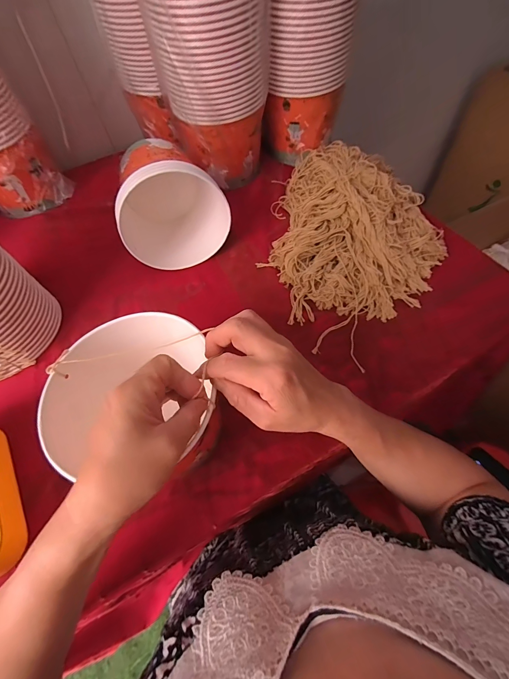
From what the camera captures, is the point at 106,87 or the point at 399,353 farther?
the point at 106,87

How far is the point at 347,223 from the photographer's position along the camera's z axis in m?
0.487

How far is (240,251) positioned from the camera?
544 millimetres

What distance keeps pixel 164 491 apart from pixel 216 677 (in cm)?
18.8

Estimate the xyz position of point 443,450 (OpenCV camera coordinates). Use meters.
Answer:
(0.199, 0.117, 0.322)

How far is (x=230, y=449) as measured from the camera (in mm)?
378

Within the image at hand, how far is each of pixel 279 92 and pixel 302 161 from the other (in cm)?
12.3

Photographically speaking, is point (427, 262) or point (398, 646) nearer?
point (398, 646)

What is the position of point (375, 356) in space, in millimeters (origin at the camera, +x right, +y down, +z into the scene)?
(169, 24, 428)

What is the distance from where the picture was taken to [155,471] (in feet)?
0.664

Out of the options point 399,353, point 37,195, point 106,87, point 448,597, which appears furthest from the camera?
point 106,87

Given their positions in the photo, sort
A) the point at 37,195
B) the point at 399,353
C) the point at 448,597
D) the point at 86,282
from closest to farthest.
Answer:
the point at 448,597 → the point at 399,353 → the point at 86,282 → the point at 37,195

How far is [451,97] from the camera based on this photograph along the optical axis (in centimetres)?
126.5

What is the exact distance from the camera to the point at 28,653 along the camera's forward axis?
0.201 metres

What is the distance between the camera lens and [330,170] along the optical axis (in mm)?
516

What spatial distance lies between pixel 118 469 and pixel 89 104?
2.658 feet

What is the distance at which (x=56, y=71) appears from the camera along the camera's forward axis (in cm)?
59.9

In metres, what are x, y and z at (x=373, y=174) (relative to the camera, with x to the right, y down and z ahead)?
(0.193, -0.268, 0.495)

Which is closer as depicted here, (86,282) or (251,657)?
(251,657)

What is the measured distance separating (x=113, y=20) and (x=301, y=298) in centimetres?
54.9

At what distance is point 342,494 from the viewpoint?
21.27 inches

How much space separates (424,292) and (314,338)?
19.0cm

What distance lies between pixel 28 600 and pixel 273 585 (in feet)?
0.564
